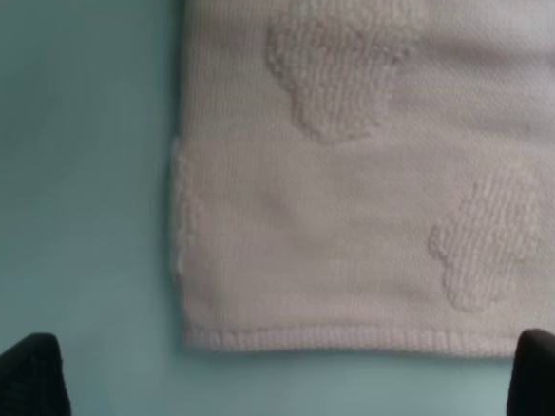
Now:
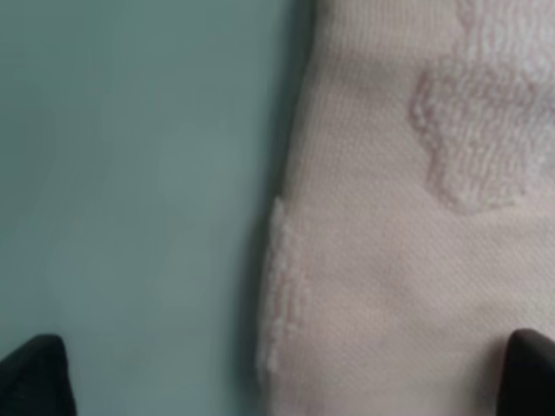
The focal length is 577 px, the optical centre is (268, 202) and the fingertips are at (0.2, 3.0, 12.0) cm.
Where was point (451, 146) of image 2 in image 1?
[305, 87]
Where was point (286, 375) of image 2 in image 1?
[190, 276]
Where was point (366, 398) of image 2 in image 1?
[257, 295]
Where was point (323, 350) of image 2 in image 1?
[217, 256]
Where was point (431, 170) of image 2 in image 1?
[294, 108]
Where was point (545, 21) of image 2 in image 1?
out of view
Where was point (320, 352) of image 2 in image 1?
[214, 257]
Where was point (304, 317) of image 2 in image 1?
[200, 229]
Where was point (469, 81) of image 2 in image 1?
[306, 32]
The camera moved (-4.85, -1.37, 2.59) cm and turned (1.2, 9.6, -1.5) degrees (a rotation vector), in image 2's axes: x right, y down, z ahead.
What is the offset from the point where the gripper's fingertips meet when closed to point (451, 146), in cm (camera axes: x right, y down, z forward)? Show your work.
Match in image 1: (305, 87)
Lens distortion: small
With the camera's turn undone = (305, 87) rotated by (-1.2, -9.6, 1.5) degrees = (211, 99)
Parallax in x = 211 - 451 = -240 px
Pixels from centre = 211 - 268 = -57 px
Depth = (focal length * move right - pixels from centre * move ahead) / parallax = (577 * (-4.85) - (-57) * 2.59) / (-240) = (-2798.45 - (-147.63)) / (-240) = -2650.82 / (-240) = 11.0 cm
Right of the camera = (x - centre x) * depth / focal length = (451 - 268) * 11.0 / 577 = 3.5 cm
Down from the camera = (y - centre y) * depth / focal length = (146 - 202) * 11.0 / 577 = -1.1 cm
From the fingertips = (right, down, depth) - fingertips = (3.5, -1.1, 11.0) - (0.2, 3.0, 12.0) = (3.3, -4.1, -1.0) cm
Between the fingers? no
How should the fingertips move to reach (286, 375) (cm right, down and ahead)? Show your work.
Match in image 1: (190, 276)
Lens distortion: small
With the camera's turn undone = (190, 276) rotated by (-1.2, -9.6, 1.5) degrees = (86, 288)
Parallax in x = 86 - 286 = -200 px
Pixels from centre = 86 - 268 = -182 px
Depth = (focal length * move right - pixels from centre * move ahead) / parallax = (577 * (-4.85) - (-182) * 2.59) / (-200) = (-2798.45 - (-471.38)) / (-200) = -2327.07 / (-200) = 11.6 cm
Right of the camera = (x - centre x) * depth / focal length = (286 - 268) * 11.6 / 577 = 0.4 cm
Down from the camera = (y - centre y) * depth / focal length = (375 - 202) * 11.6 / 577 = 3.5 cm
From the fingertips = (right, down, depth) - fingertips = (0.4, 3.5, 11.6) - (0.2, 3.0, 12.0) = (0.2, 0.5, -0.4) cm
Between the fingers? yes
